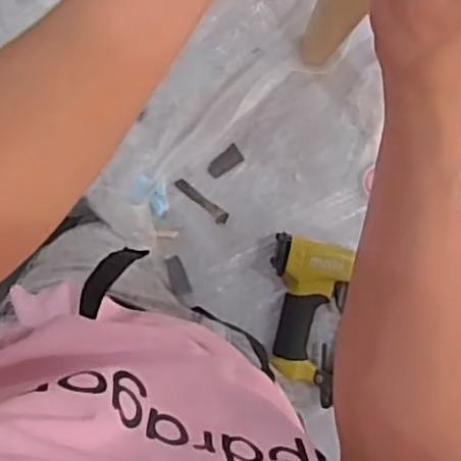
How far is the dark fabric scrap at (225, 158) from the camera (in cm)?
80.9
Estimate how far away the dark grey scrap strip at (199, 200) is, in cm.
80.3
